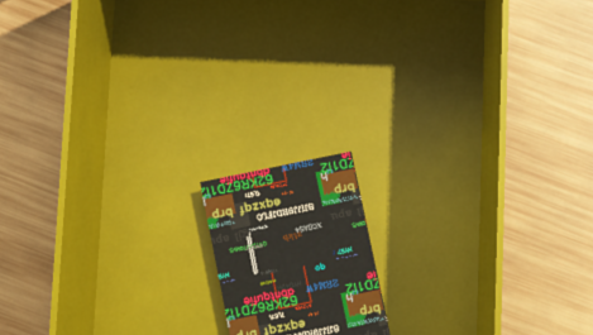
**Question:** does the book near (300, 274) sit further than 3 feet away from the lens
Return a boolean.
**Answer:** True

**Question:** What's the depth to point (65, 12)? Report lengths in feet. A rough figure will do.
**Answer:** I'd estimate 4 feet.

**Question:** Estimate how far from the lens point (567, 139) is. Report lengths in feet. A rough figure will do.
**Answer:** Roughly 4 feet from the viewpoint.

**Question:** Say the depth of point (149, 249). Report lengths in feet. A rough figure will do.
**Answer:** Approximately 4 feet.

